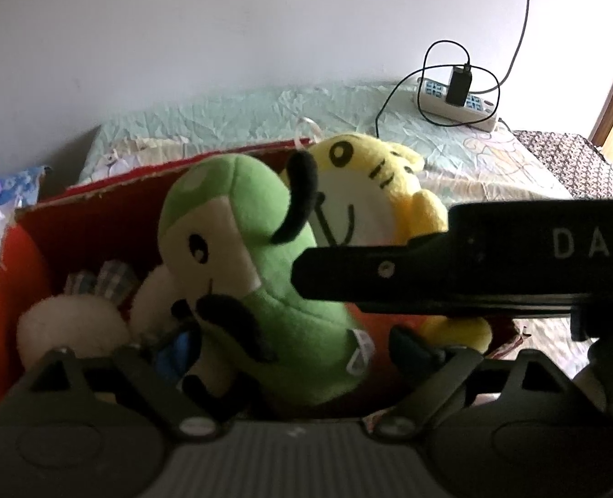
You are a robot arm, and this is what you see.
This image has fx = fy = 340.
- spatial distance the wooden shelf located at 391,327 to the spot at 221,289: no wooden shelf in this image
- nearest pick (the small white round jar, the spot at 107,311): not in frame
